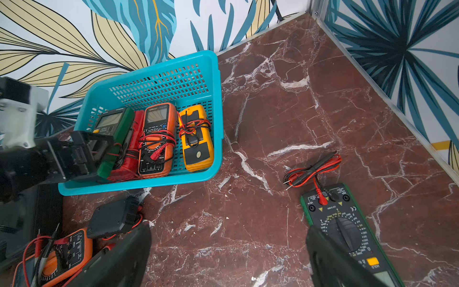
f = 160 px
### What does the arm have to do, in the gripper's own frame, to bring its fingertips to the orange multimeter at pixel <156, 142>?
left by 16.0 cm; down by 8.0 cm; forward by 26.6 cm

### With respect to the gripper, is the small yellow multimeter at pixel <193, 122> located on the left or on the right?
left

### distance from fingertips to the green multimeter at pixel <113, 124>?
38.5 cm

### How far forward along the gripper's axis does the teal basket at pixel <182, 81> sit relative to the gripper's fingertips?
36.5 cm

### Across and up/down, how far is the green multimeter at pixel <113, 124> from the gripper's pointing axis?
left by 25.8 cm; down by 4.4 cm

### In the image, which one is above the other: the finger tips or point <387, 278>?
the finger tips

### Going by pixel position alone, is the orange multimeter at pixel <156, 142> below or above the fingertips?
above

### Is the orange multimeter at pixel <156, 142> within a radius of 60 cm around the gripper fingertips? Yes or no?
yes

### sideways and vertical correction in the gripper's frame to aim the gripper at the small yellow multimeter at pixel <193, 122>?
left by 7.6 cm; down by 4.0 cm

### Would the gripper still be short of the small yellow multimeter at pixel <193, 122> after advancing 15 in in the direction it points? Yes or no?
no

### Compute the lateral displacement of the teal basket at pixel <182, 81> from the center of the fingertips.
left by 11.3 cm

